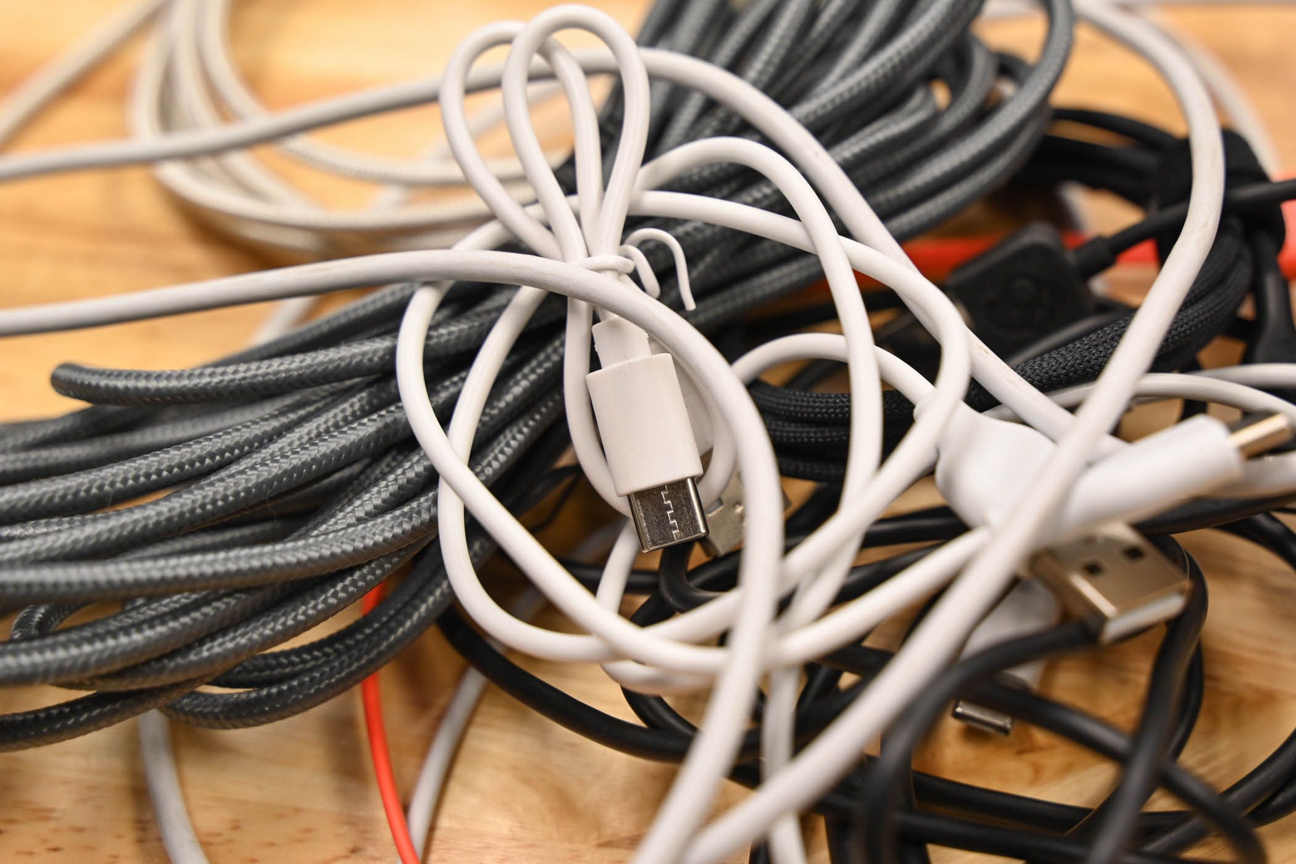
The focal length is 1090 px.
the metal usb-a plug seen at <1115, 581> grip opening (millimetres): 13
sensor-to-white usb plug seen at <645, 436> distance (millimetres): 130
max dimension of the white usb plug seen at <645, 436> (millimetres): 28
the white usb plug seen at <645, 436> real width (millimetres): 11
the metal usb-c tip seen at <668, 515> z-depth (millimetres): 132
